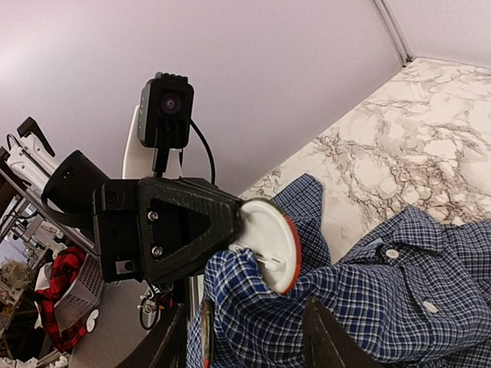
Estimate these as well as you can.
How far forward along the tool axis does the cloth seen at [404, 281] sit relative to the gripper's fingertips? About 0.073 meters
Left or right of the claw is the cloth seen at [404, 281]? Right
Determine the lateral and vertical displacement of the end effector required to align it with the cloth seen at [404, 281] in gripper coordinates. 0.147 meters right / 0.077 meters down
